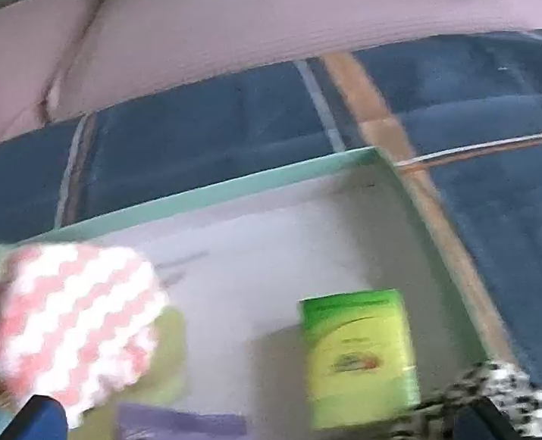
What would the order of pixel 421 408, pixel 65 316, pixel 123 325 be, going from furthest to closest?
1. pixel 123 325
2. pixel 65 316
3. pixel 421 408

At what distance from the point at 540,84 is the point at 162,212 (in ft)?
0.984

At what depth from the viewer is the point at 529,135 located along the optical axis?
283 mm

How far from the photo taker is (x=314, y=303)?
20.9cm

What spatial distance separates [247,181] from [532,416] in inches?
7.41

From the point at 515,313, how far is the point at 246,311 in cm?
13.9

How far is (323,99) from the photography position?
0.349 metres

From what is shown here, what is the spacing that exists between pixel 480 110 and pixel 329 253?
0.164m

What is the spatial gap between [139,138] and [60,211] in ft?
0.277

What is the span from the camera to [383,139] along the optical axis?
0.305 m

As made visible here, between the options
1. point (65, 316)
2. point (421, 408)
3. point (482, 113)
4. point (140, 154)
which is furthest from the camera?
point (140, 154)

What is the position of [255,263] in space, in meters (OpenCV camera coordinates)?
(-0.008, 0.024, 0.257)

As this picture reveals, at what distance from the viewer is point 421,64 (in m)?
0.361

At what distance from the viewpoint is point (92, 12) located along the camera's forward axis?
2.409 ft

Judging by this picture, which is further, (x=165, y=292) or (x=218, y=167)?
(x=218, y=167)

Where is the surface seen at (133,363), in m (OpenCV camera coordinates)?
(-0.065, 0.067, 0.206)

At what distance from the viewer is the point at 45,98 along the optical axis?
20.15 inches

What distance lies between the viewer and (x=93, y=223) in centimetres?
26.3

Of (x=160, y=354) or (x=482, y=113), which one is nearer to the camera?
(x=160, y=354)

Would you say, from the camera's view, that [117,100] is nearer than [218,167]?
No

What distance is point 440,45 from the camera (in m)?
0.379

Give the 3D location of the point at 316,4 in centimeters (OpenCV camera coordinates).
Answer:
(5.0, -23.3, 46.4)

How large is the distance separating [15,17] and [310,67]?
2.032 feet
